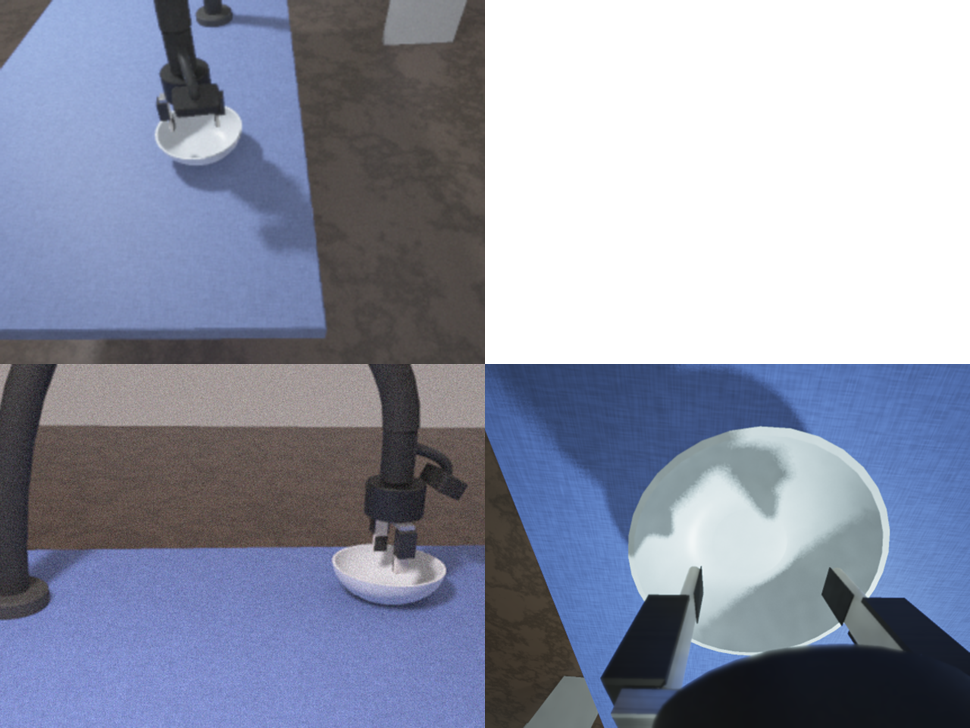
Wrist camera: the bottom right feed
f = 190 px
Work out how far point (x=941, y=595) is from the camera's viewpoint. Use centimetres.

16.2 centimetres.

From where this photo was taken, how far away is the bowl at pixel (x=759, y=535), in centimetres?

13.8 centimetres.

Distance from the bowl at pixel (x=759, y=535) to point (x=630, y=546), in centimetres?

8.4 centimetres.

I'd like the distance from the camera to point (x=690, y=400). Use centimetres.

10.7 centimetres.

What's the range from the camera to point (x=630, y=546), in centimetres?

10.1 centimetres.

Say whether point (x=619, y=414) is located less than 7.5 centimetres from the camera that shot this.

No.

